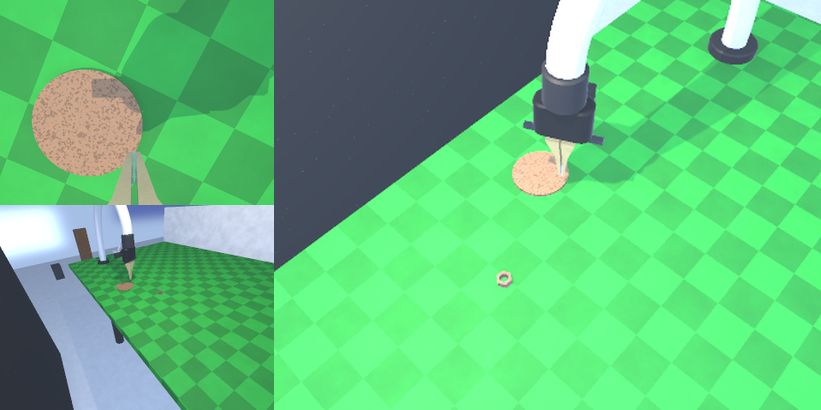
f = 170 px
Give me the range from the camera to the coaster at column 86, row 122.
Answer:
approximately 5.3 inches
distance from the coaster at column 86, row 122 to the surface at column 74, row 173?
Answer:
approximately 1.8 inches
Camera distance of the surface at column 10, row 93?
Answer:
approximately 5.3 inches
What's the distance to the surface at column 231, row 75 from the camera position?
Answer:
approximately 5.2 inches
Checking: how far is the surface at column 219, row 125 from my camera right now?
Answer:
approximately 5.4 inches
What's the depth of the surface at column 50, row 76 in this frame?
Answer:
approximately 5.2 inches
What's the range from the camera to the surface at column 32, row 129?
Answer:
approximately 5.5 inches
Looking at this photo, what's the depth of the surface at column 74, row 173?
Answer:
approximately 5.5 inches
